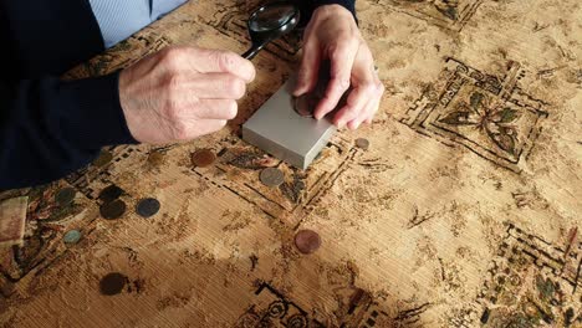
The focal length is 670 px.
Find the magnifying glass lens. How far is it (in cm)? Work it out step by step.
Location: (271, 18)
Edges: (249, 26), (294, 9)
Span in pixels = sqrt((294 - 249)^2 + (26 - 9)^2) = 48 px
Real span: about 4.5 cm
Depth = focal length * real span / span in pixels = 670 * 4.5 / 48 = 62.8 cm
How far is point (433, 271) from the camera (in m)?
0.487
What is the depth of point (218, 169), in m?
0.532
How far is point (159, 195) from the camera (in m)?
0.514
